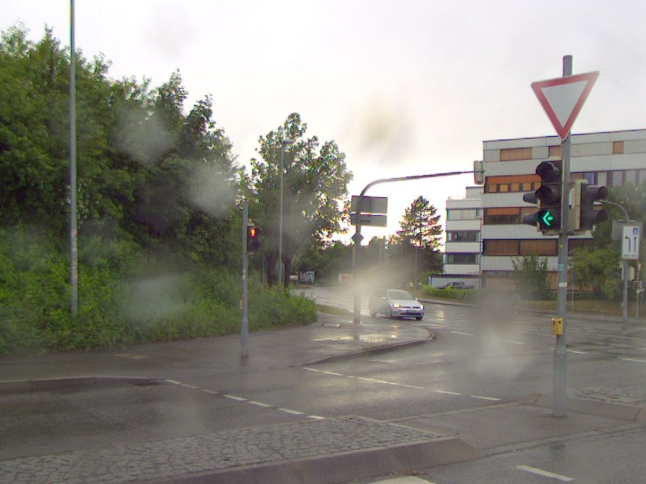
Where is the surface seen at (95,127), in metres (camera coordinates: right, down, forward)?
(-6.02, -2.91, 18.39)

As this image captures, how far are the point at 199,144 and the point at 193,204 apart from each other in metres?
2.88

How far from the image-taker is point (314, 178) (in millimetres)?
48468

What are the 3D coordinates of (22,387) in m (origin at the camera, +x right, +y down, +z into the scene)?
(-4.27, 1.99, 9.62)

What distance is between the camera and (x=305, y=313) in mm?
26492

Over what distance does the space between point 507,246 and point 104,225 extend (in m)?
58.3

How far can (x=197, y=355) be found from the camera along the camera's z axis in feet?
45.7

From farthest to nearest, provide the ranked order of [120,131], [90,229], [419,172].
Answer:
1. [419,172]
2. [120,131]
3. [90,229]

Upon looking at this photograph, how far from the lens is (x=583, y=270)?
59.9 metres

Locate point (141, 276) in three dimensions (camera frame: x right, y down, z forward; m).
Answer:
(-5.00, 0.92, 18.89)

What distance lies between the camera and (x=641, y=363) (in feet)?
34.5

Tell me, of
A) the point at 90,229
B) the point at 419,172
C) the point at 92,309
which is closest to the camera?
the point at 92,309

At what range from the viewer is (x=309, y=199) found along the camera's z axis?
46.0 metres

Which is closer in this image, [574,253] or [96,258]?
[96,258]

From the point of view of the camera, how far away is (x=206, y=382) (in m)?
10.6

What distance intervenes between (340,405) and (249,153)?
169ft

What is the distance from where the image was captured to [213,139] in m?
23.9

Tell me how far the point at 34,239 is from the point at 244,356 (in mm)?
7727

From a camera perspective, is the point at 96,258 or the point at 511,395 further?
the point at 96,258

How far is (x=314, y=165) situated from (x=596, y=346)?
38.7 meters

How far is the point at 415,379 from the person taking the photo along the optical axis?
1159 cm

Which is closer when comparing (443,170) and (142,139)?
(142,139)

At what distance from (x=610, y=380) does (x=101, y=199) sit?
48.5 ft
